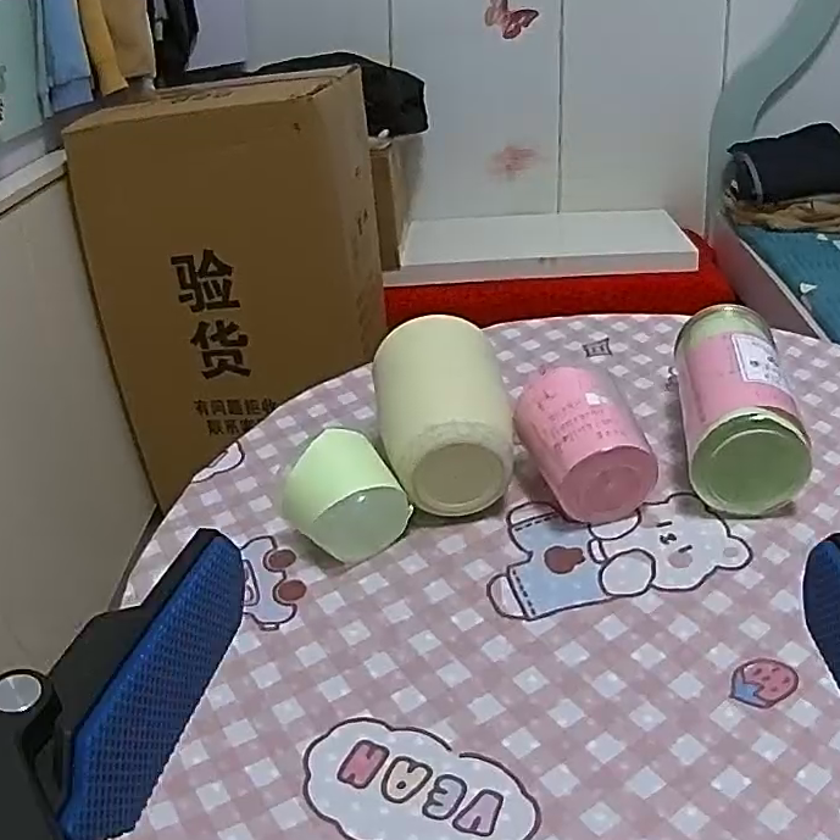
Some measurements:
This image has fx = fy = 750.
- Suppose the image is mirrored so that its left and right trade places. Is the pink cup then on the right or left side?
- left
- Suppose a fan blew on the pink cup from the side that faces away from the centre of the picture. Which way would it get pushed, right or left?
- left
